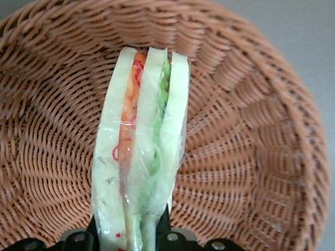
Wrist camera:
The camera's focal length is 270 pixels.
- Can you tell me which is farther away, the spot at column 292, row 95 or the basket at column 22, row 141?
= basket at column 22, row 141
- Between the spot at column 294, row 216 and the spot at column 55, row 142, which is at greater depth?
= spot at column 55, row 142
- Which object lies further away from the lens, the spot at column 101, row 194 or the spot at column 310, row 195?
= spot at column 310, row 195
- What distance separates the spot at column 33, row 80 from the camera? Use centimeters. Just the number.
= 22.0
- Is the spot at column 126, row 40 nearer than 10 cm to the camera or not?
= No.
